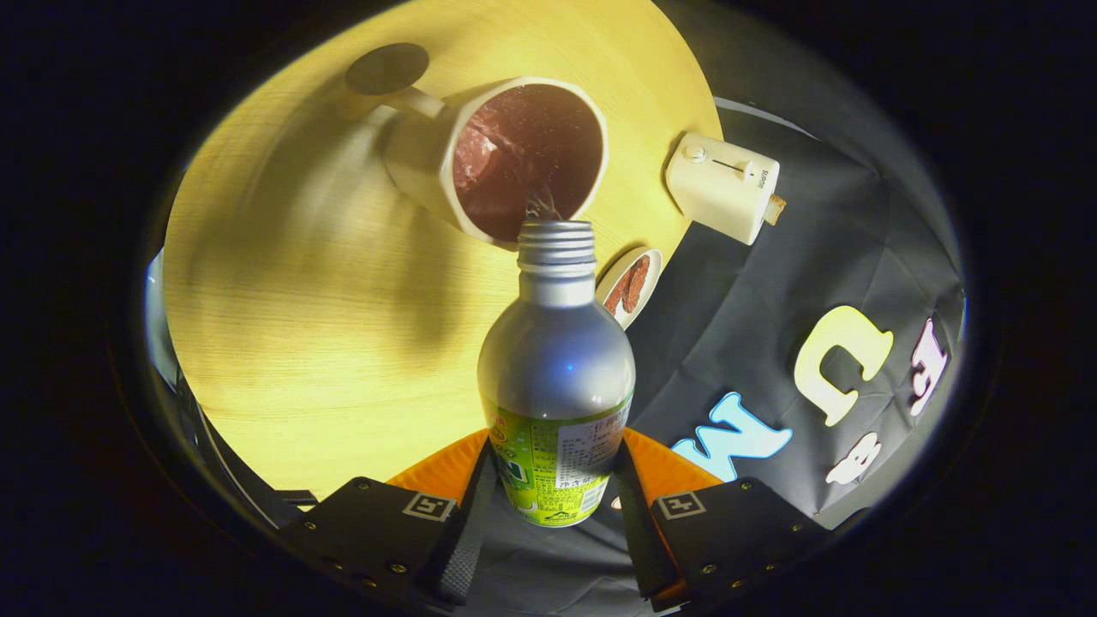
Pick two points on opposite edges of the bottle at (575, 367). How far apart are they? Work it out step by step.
True size ≈ 5.7 cm
Endpoints: (479, 388), (633, 355)
Apparent size = √((633 − 479)² + (388 − 355)²) = 157 px
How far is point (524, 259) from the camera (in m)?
0.091
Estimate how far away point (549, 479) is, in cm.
10.3
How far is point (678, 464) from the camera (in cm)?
9.7
